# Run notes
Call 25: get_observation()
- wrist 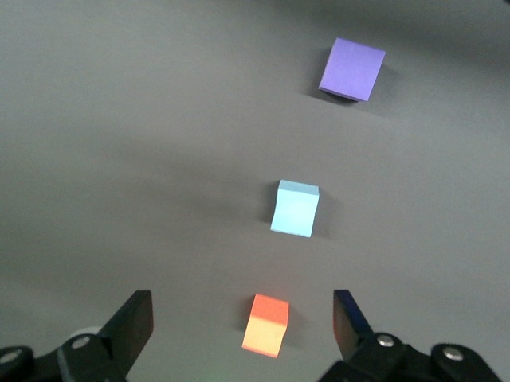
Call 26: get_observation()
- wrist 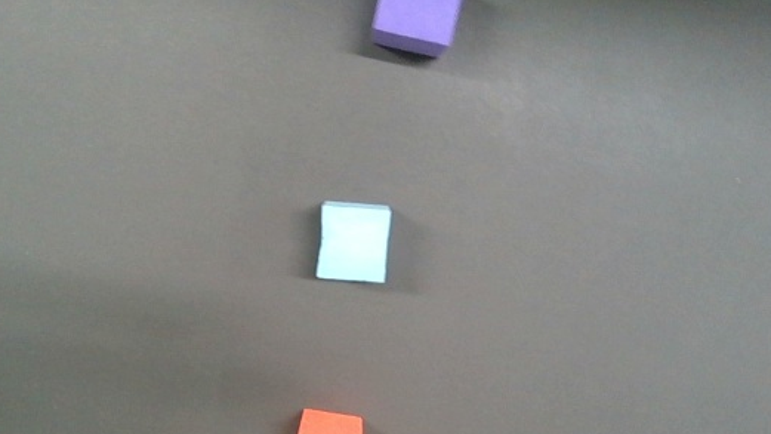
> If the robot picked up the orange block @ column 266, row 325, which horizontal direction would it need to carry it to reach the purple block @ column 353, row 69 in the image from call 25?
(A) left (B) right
B
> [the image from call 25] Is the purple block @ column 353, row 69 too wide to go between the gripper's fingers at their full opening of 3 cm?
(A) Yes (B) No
A
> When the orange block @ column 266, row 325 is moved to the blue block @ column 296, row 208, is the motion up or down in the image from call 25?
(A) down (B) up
B
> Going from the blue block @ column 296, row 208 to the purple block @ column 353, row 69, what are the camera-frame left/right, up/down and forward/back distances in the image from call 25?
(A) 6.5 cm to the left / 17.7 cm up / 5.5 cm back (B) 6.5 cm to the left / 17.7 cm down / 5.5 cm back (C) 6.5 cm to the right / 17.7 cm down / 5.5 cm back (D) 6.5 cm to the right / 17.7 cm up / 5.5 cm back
D
